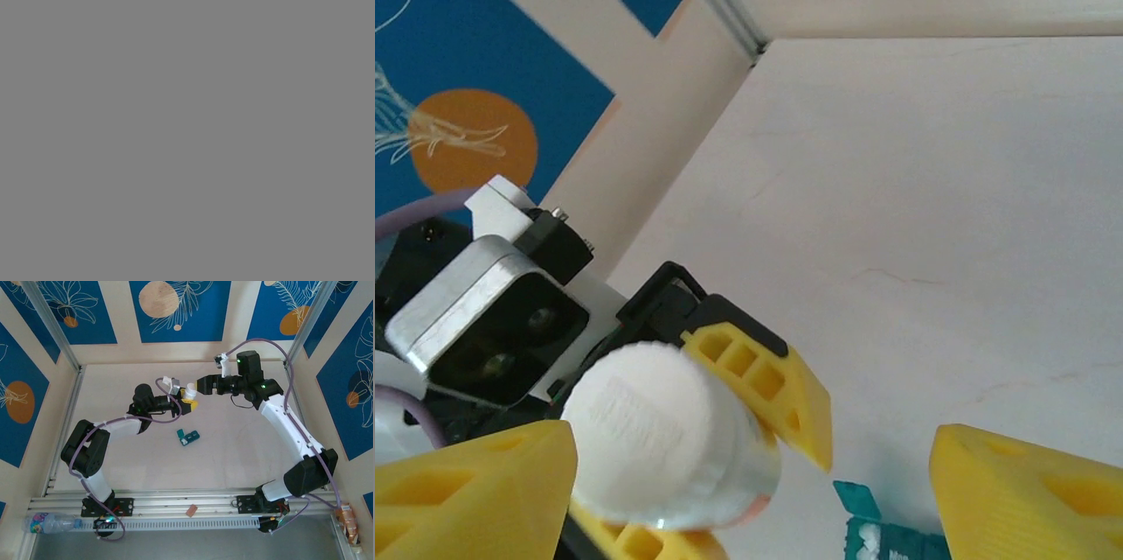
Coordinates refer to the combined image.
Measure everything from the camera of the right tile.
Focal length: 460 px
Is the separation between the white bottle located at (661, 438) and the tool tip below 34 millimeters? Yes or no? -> Yes.
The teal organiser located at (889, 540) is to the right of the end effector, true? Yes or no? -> Yes.
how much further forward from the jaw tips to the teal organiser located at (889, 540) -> 13.9 centimeters.
